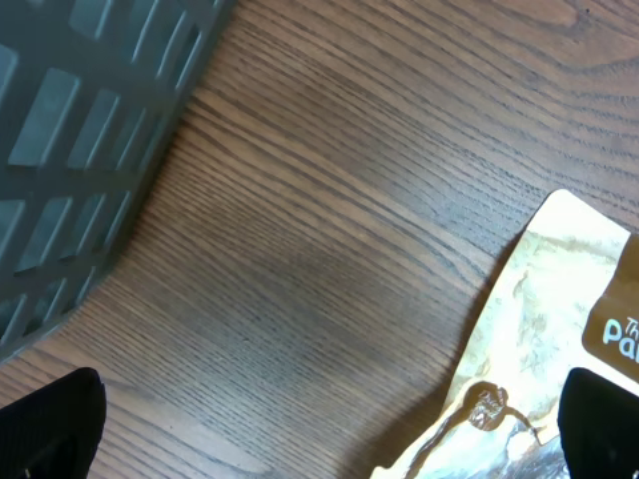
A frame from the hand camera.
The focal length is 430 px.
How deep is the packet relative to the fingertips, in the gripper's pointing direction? 94 millimeters
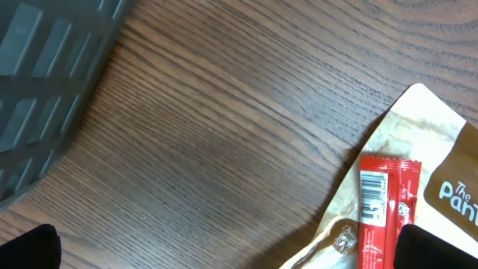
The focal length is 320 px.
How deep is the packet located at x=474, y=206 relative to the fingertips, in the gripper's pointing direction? 85 millimeters
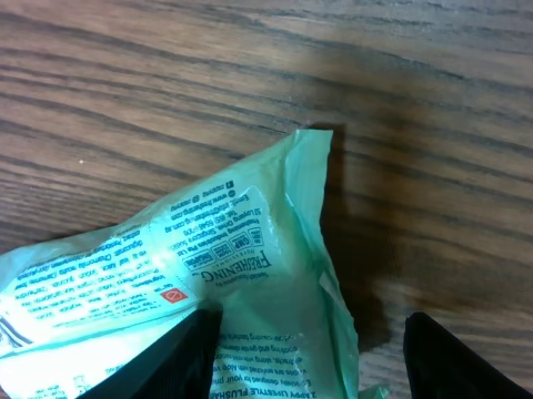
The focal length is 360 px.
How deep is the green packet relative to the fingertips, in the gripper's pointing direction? 8 millimeters
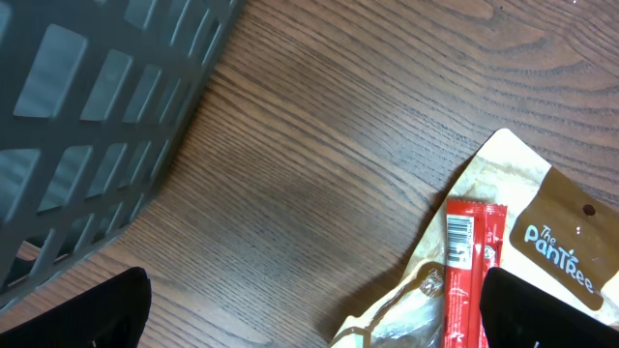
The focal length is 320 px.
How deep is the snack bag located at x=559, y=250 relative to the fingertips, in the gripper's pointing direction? 85 millimeters
